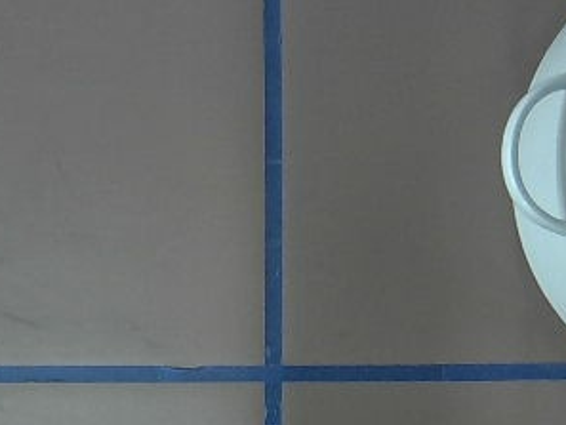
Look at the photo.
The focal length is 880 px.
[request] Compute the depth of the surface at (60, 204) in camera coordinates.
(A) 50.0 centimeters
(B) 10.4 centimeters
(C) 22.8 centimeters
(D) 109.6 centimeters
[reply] A
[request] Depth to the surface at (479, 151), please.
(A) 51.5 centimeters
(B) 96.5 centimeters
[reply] A
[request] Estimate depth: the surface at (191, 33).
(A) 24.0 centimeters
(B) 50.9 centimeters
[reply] B
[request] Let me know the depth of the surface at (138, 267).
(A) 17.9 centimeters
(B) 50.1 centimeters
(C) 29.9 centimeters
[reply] B
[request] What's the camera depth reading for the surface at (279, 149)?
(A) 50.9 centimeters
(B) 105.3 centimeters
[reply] A
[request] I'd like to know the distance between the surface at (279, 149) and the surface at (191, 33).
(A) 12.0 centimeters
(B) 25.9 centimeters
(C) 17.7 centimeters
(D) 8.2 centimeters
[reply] D
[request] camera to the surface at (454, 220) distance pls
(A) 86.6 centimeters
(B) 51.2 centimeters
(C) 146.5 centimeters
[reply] B
